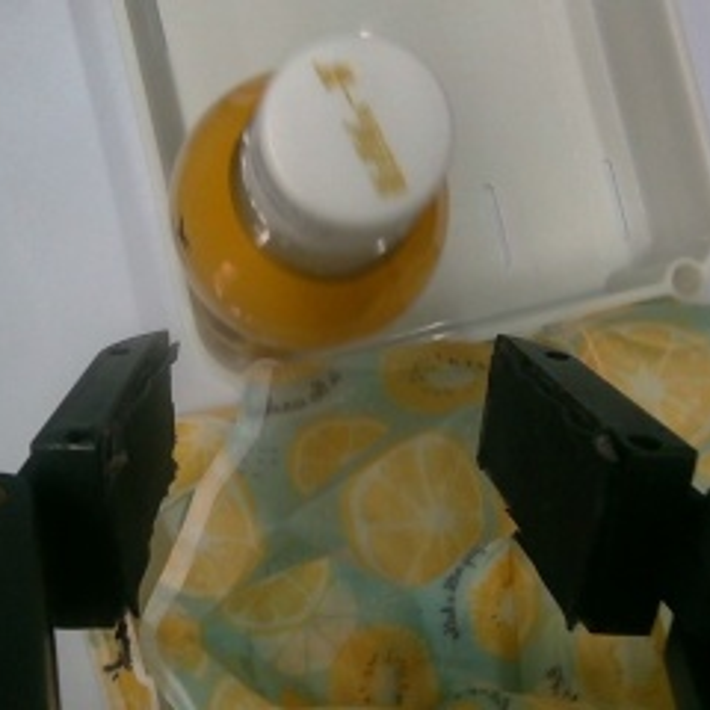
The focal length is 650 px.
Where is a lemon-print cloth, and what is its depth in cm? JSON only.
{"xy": [350, 596], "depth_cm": 25.2}
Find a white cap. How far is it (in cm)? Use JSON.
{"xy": [350, 131], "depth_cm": 9.2}
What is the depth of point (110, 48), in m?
0.258
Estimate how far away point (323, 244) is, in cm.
10.3
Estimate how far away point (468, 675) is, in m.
0.255
